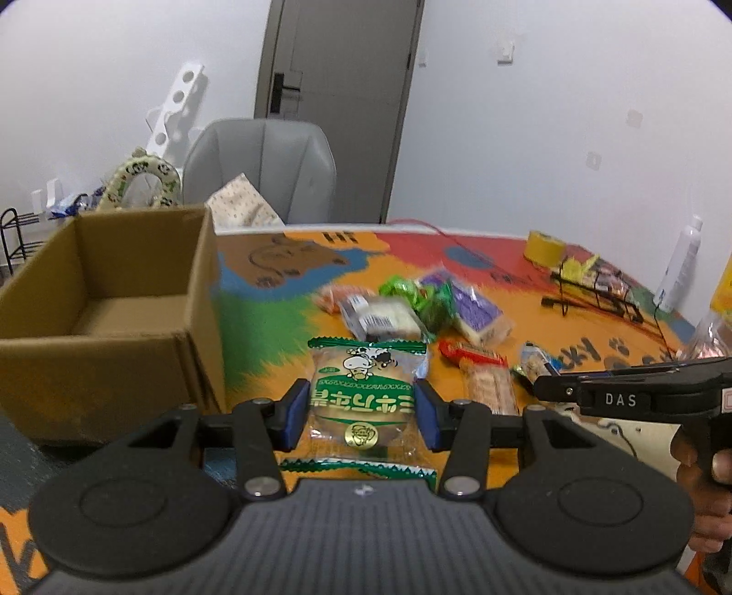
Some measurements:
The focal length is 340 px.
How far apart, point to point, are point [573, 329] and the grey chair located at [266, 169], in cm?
95.3 centimeters
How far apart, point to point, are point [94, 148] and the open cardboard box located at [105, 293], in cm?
177.2 centimeters
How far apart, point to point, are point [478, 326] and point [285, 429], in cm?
28.0 centimeters
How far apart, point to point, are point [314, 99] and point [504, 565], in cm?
201.5 centimeters
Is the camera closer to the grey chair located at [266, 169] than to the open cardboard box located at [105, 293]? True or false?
False
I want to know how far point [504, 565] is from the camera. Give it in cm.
3.7 centimeters
